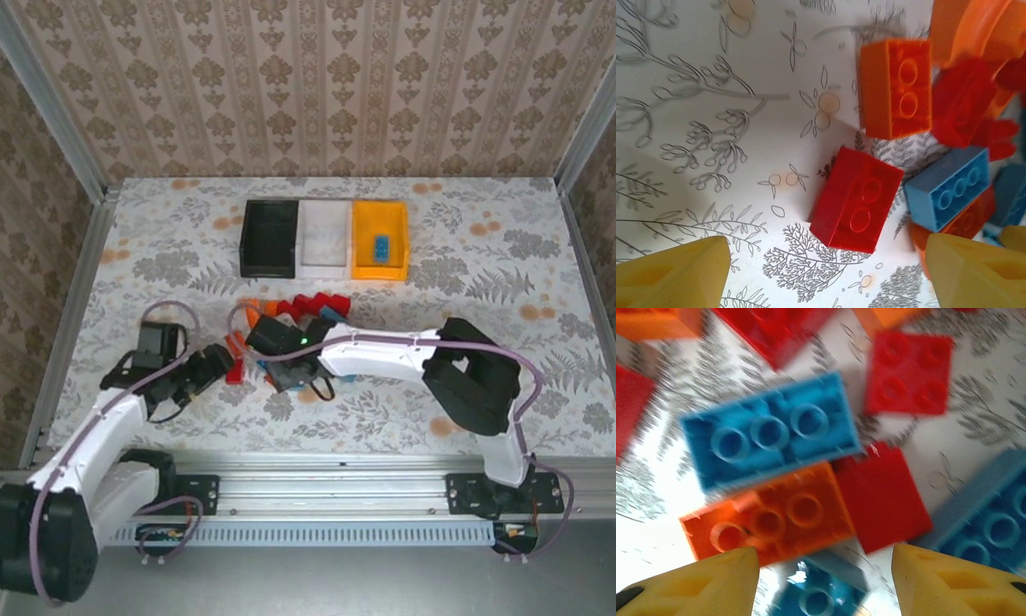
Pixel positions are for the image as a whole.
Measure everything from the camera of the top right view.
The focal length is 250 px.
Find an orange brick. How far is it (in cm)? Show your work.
Location: (896, 86)
Edges: (894, 38), (894, 138)
Span in the image = 138 − 38 = 100 px
True span ≈ 4.7 cm
Distance from the camera = focal length × true span / span in the image = 250 × 4.7 / 100 = 11.8 cm
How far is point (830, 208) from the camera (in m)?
0.124
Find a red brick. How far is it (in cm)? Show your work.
Location: (856, 198)
Edges: (836, 248), (871, 156)
Span in the image = √((871 − 836)² + (248 − 156)²) = 98 px
True span ≈ 4.8 cm
Distance from the camera = focal length × true span / span in the image = 250 × 4.8 / 98 = 12.2 cm
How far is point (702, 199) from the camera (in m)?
0.107
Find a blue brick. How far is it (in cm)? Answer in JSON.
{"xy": [949, 186], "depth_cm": 16.4}
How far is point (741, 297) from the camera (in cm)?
12.4
